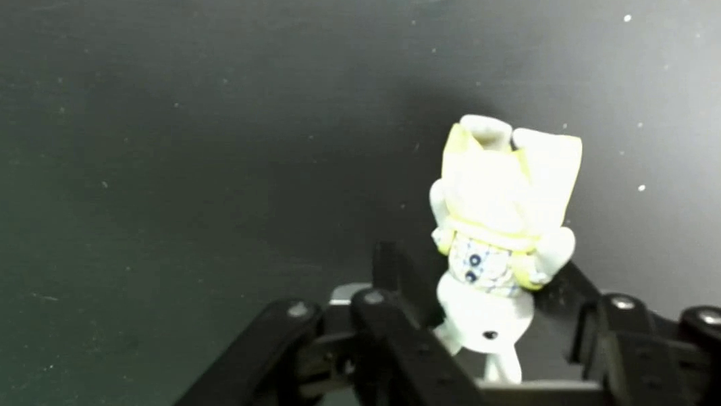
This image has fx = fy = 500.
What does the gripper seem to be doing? It seems to be reaching for a small figurine to pick it up.
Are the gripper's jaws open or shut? Open
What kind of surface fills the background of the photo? It is a plain dark surface dotted with small light specks.
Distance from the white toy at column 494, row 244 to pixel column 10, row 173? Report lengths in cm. 17.0 cm.
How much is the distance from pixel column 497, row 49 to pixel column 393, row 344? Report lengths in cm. 10.4 cm.
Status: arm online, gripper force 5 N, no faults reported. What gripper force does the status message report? 5 N
